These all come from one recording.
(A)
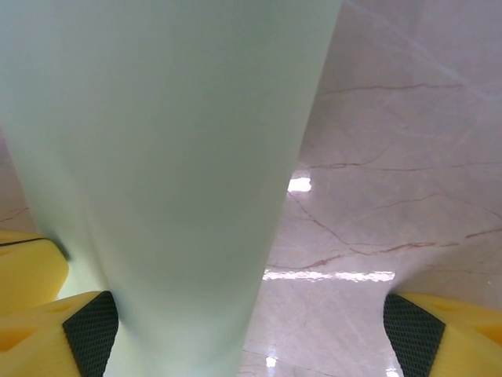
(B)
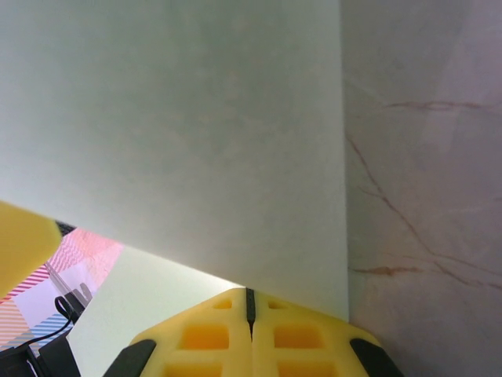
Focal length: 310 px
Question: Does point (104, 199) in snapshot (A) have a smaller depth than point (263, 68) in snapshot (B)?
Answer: no

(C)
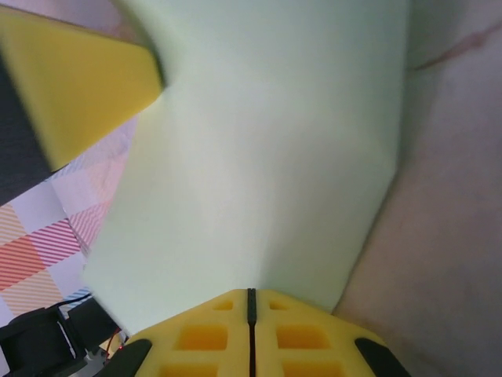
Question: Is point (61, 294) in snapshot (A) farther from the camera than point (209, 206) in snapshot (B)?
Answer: yes

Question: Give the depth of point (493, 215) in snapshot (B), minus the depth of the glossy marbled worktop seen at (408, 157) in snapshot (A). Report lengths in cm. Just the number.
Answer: -2.4

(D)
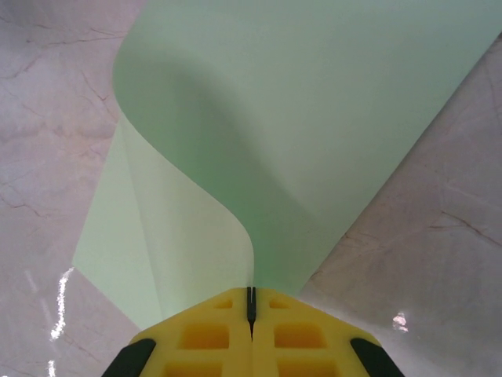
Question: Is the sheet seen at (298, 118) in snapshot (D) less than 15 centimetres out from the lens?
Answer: yes

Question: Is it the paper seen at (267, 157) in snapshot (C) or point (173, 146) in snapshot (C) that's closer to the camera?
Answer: paper seen at (267, 157) in snapshot (C)

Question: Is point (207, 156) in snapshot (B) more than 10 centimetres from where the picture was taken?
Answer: no

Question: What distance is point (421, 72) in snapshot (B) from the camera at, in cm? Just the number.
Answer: 4.1

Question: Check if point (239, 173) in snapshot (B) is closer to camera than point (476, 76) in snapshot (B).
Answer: no

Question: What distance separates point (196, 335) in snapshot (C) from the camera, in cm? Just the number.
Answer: 7.1

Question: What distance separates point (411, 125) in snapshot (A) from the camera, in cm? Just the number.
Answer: 6.2

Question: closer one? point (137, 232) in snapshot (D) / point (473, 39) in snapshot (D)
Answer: point (473, 39) in snapshot (D)

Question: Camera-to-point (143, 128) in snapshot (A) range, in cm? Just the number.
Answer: 7.5

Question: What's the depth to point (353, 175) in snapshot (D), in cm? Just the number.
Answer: 9.1

